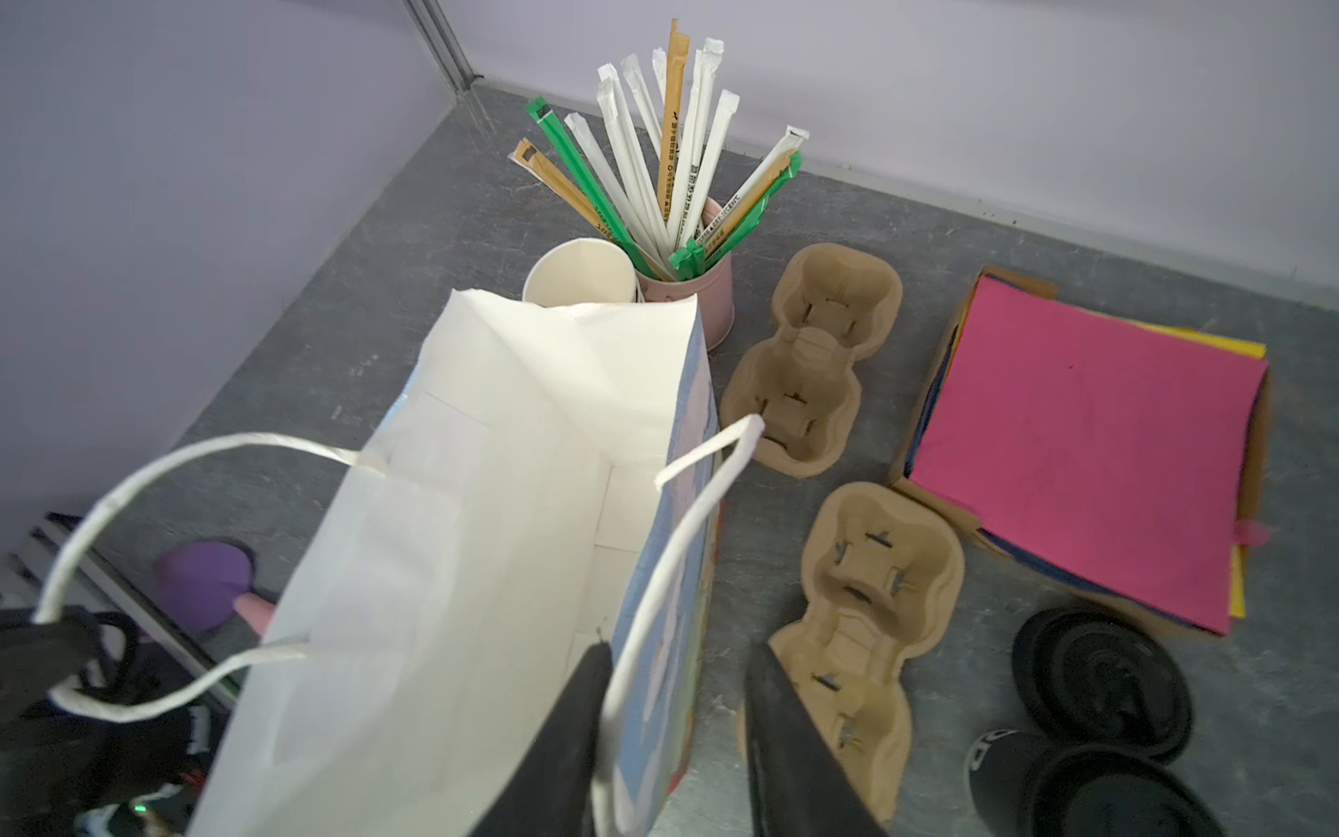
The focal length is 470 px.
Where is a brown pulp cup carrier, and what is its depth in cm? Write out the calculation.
Pixel: (839, 289)
Edge pixels: (766, 464), (851, 249)
Size in the image = √((851 − 766)² + (464 − 249)²) = 231 px
Physical size ≈ 21.2 cm
Distance = focal length × physical size ÷ size in the image = 470 × 21.2 ÷ 231 = 43.1 cm
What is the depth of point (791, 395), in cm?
43.5
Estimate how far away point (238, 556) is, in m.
0.465
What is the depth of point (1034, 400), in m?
0.369
